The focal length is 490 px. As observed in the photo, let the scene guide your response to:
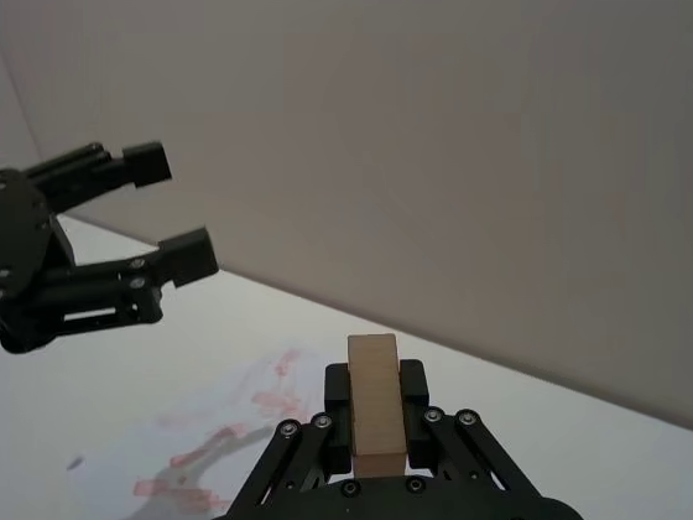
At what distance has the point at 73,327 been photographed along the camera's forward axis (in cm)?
18.9

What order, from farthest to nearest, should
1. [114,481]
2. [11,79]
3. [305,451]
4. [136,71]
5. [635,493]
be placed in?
[11,79] → [136,71] → [114,481] → [635,493] → [305,451]

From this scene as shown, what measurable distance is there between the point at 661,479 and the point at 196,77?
52.3cm

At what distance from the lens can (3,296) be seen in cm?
17.1

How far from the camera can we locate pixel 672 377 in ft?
1.157

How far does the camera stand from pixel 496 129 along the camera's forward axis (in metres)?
0.360

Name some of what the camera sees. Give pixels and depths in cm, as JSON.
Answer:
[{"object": "stamp", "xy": [376, 406], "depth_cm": 15.4}, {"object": "red-smudged paper", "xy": [213, 448], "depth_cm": 35.2}]

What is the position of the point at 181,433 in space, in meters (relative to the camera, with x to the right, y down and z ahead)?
(-0.122, 0.129, 0.366)

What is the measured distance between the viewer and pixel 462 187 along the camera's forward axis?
39.2 cm

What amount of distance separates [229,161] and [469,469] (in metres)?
0.453

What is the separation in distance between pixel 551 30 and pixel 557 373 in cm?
26.8

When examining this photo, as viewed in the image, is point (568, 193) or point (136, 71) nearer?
point (568, 193)

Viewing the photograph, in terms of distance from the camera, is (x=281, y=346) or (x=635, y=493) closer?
(x=635, y=493)

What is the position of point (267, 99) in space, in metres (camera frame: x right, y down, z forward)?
(-0.075, -0.153, 0.463)

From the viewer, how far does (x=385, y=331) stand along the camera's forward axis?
467mm

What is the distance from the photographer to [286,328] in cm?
47.2

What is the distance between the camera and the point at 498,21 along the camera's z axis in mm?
332

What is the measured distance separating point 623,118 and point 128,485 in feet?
1.342
